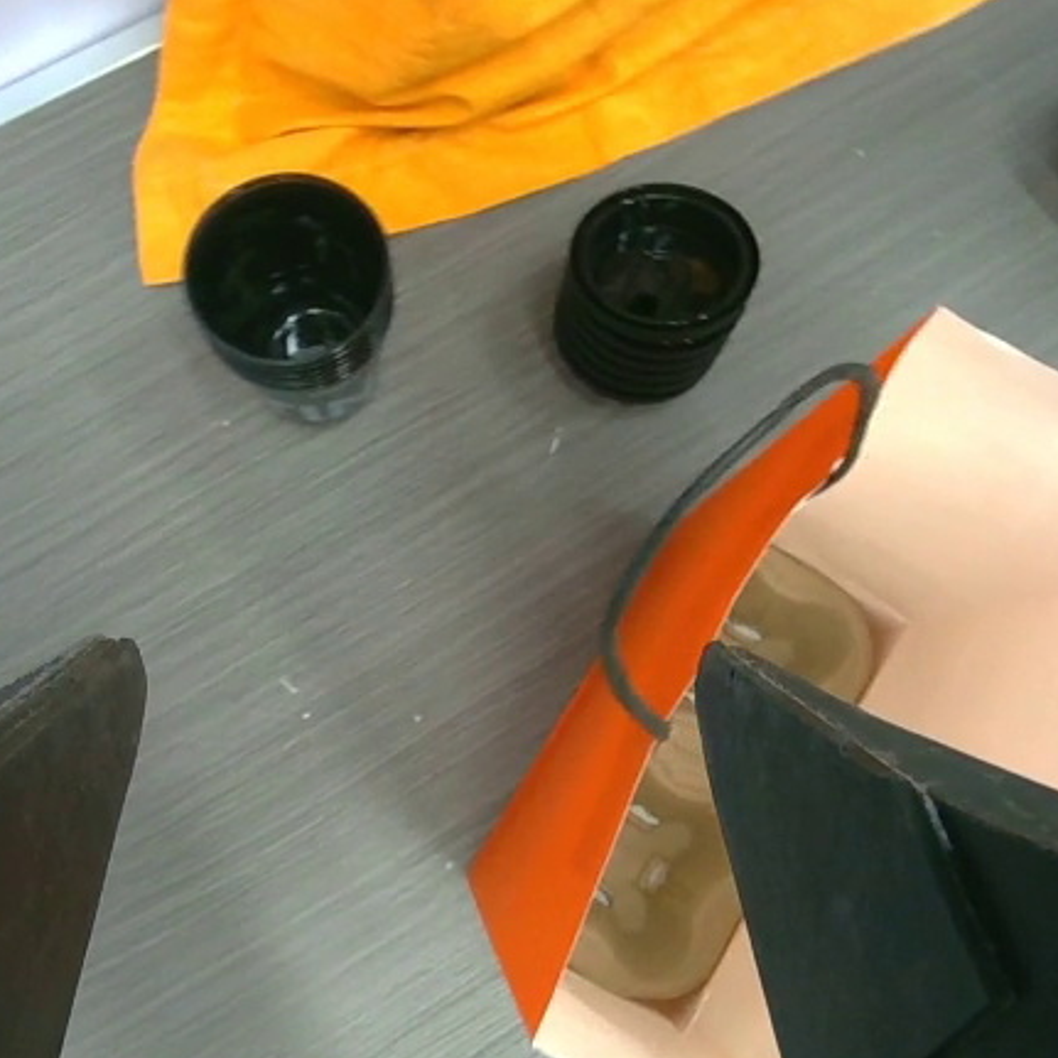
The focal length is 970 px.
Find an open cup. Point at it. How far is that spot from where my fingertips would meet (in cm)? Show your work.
Where the fingertips would meet: pixel (417, 661), depth ≈ 14.9 cm
Open cup: pixel (285, 293), depth ≈ 47.1 cm
Ahead = object depth - fingertip depth = 47.1 - 14.9 = 32.2 cm
Right of the fingertips ≈ -7.1 cm
Down from the fingertips ≈ -14.0 cm
Distance = sqrt(ahead^2 + right^2 + down^2) = sqrt(32.2^2 + (-7.1)^2 + (-14.0)^2) = 35.8 cm
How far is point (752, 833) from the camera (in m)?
0.125
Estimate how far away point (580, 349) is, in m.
0.490
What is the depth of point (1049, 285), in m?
0.539
